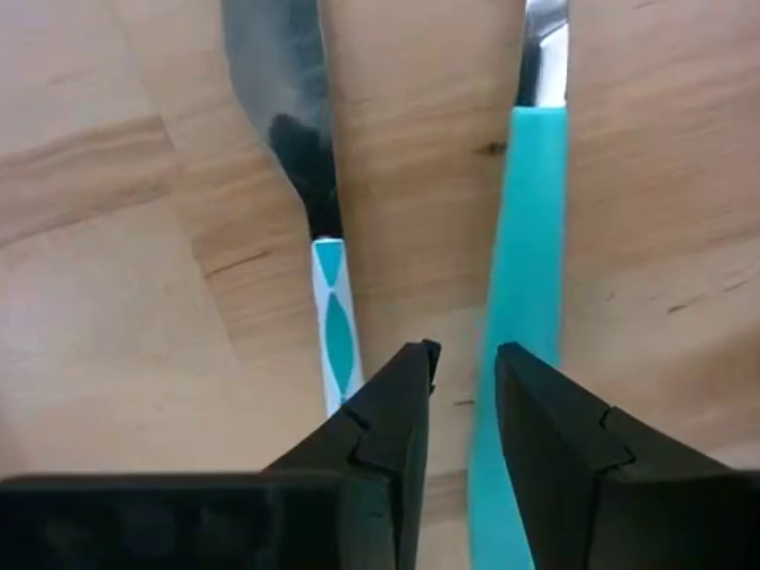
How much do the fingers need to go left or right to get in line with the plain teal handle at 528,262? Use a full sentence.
The arm's lateral step to align the jaws with the plain teal handle at 528,262 is 1.0 cm to the right.
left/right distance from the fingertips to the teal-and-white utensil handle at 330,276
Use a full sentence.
Measured left/right from the fingertips, the teal-and-white utensil handle at 330,276 sits 3.1 cm to the left.
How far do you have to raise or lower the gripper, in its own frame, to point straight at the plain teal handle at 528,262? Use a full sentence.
In gripper coordinates, the vertical delta from the gripper's pointing axis to the plain teal handle at 528,262 is 2.4 cm up.
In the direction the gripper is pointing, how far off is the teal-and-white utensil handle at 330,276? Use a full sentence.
Along the gripper's pointing direction, the teal-and-white utensil handle at 330,276 lies ahead of the fingertips by 0.6 cm.
